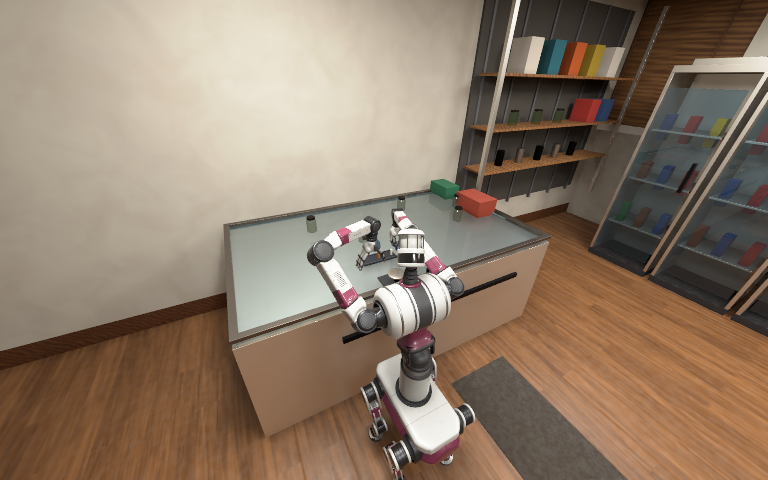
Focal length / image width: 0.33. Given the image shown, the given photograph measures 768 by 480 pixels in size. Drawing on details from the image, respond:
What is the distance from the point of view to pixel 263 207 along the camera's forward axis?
8.127ft

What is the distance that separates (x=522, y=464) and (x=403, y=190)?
2.47 meters

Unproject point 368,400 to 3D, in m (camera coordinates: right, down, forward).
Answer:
(-0.085, 0.883, 1.521)

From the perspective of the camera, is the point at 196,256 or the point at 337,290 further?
the point at 196,256

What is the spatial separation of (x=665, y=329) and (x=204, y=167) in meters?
4.34

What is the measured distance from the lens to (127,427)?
180.4 centimetres

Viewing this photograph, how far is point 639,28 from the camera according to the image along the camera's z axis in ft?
11.80

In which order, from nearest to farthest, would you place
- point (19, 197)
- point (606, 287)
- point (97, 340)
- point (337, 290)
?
1. point (337, 290)
2. point (19, 197)
3. point (97, 340)
4. point (606, 287)

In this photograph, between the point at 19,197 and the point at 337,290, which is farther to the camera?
the point at 19,197

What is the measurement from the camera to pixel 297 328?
147.0 cm

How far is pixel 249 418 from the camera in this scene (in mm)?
1868

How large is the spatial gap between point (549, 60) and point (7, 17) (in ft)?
12.95

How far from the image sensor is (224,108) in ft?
6.63

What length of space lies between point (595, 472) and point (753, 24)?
4630 millimetres

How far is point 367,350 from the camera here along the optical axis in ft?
6.05

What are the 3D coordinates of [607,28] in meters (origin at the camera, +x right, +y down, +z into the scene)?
(2.727, -2.581, 3.372)

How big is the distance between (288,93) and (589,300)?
3545 mm

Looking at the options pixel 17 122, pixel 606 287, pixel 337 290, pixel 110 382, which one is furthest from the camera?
pixel 606 287

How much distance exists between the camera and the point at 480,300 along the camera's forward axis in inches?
88.02

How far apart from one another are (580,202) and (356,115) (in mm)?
4304

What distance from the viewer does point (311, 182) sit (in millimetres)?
2576

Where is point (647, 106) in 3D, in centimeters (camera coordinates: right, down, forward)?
(356.4, -180.6, 373.9)

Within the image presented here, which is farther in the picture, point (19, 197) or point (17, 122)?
point (19, 197)
